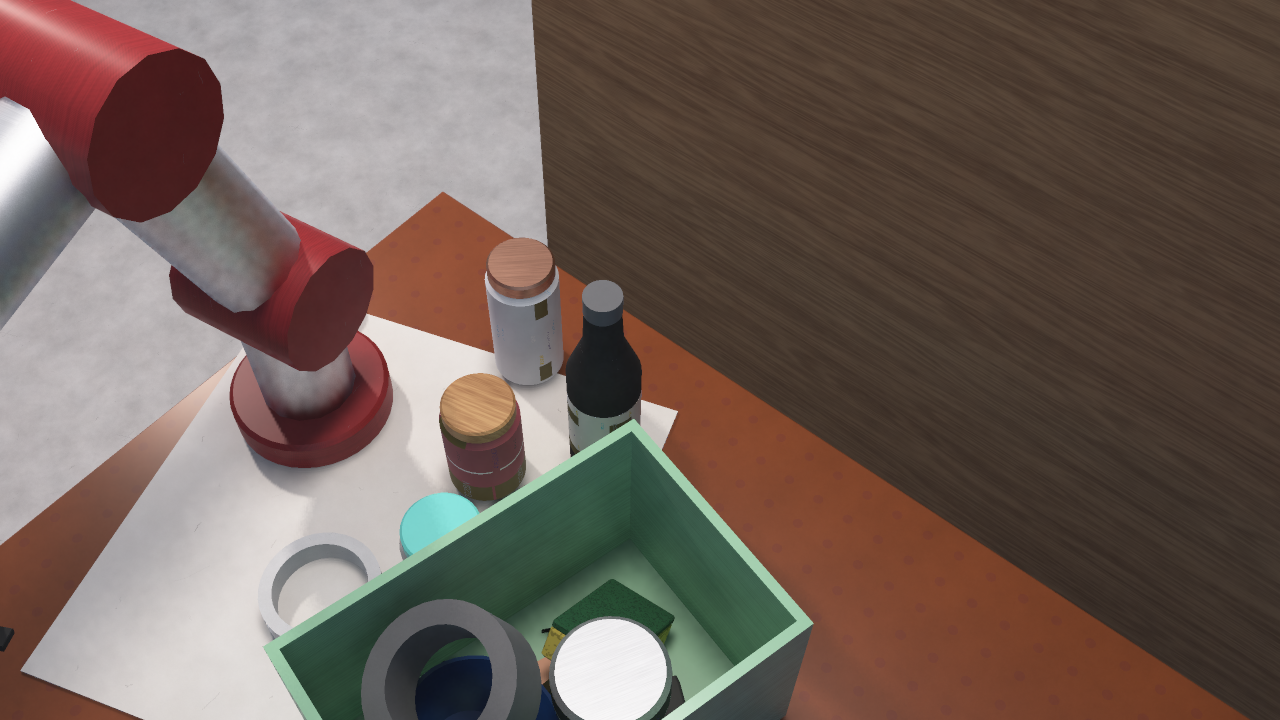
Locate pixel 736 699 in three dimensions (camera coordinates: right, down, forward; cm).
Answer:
(6.5, 22.7, 84.7)

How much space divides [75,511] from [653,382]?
20.07 inches

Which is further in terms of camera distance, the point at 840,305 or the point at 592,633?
the point at 840,305

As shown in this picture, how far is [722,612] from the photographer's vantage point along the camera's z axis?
95.5 cm

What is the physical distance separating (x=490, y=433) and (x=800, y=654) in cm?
29.8

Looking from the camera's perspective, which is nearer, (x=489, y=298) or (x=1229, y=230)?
(x=1229, y=230)

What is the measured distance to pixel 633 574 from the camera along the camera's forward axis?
40.91 inches

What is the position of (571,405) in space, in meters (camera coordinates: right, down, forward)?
(-0.054, 0.036, 1.006)

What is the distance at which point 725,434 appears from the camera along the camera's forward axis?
1.127m

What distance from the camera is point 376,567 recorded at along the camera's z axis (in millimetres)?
1016

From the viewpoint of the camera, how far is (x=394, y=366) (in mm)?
1162

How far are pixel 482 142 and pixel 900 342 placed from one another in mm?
1301

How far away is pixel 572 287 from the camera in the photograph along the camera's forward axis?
4.011ft

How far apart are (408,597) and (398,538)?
0.181 m

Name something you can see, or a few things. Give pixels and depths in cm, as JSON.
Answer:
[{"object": "bottle", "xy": [601, 370], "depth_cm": 96.0}, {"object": "jar", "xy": [482, 436], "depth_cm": 99.7}]

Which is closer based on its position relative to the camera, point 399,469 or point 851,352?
point 399,469

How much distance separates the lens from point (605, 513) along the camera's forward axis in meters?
0.993

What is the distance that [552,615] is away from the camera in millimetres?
1017
